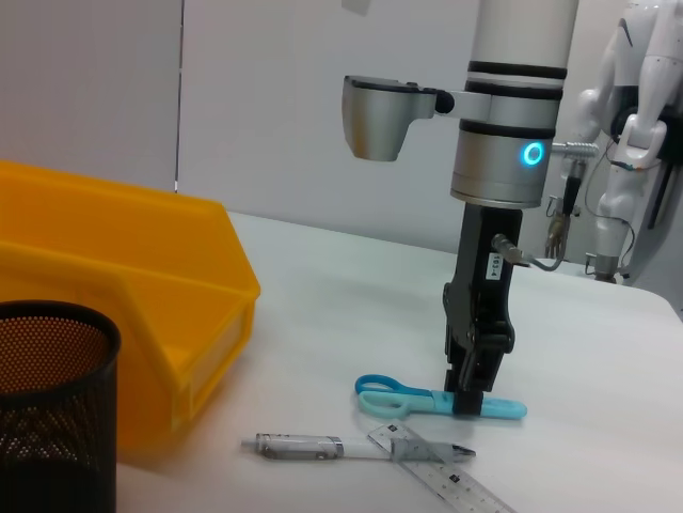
**Question:** Given pixel <107, 245> and pixel <151, 400>, return the one farther from the camera.
**Answer:** pixel <107, 245>

**Question:** Given pixel <498, 358> and pixel <224, 62>, return the one farther from the camera.
**Answer:** pixel <224, 62>

**Question:** Given pixel <624, 384> and pixel <679, 298>, return the one farther from the camera.
**Answer:** pixel <679, 298>

**Question:** what depth is pixel <501, 400> at
No need to be exact.
**Answer:** 19 inches

**Question:** Determine the distance from pixel <498, 358> to pixel <107, 245>. No need to be exact.
**Answer:** 11 inches

